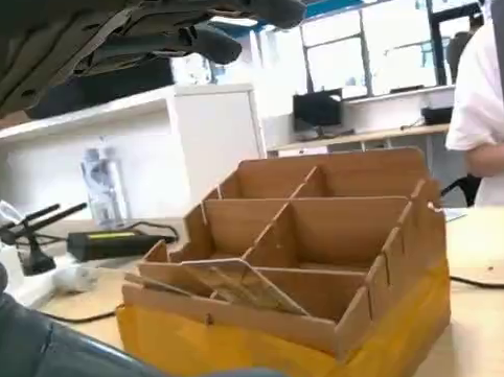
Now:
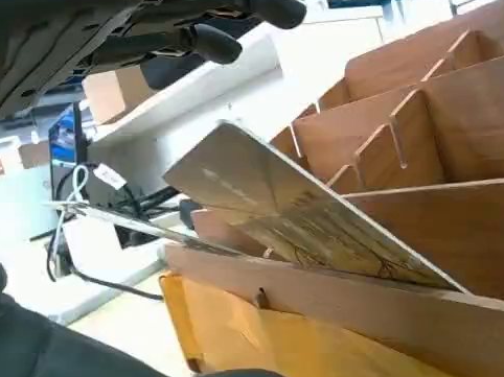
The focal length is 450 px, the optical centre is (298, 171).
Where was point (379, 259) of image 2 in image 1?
[277, 303]
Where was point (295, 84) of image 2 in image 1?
[182, 142]
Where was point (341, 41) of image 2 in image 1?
[221, 111]
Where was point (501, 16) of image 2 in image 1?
[333, 164]
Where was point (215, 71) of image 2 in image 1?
[102, 114]
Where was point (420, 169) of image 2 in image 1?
[287, 248]
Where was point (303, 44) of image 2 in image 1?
[192, 109]
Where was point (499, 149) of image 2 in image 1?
[326, 241]
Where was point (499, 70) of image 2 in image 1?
[329, 204]
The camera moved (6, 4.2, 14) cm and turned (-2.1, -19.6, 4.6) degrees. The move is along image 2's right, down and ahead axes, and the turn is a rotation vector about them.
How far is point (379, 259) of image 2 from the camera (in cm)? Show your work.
Same point in image 1: (277, 303)
Lens distortion: small
With the camera's turn undone = (277, 303) rotated by (2.1, 19.6, -4.6) degrees = (445, 286)
Shift in x = 445 - 379 = 66 px
Pixels from centre = 445 - 298 = 147 px
Depth = (focal length · move right - pixels from centre · move ahead) / shift = (450 · 6 - 147 · 14) / 66 = (2700 - 2058) / 66 = 642 / 66 = 9.7 cm
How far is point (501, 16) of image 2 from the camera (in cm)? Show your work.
Same point in image 1: (333, 164)
Lens distortion: small
With the camera's turn undone = (333, 164) rotated by (2.1, 19.6, -4.6) degrees = (497, 136)
Shift in y = 136 - 16 = 120 px
Pixels from centre = 136 - 171 = -35 px
Depth = (focal length · move down - pixels from centre · move ahead) / shift = (450 · 4.2 - (-35) · 14) / 120 = (1890 - (-490)) / 120 = 2380 / 120 = 19.8 cm
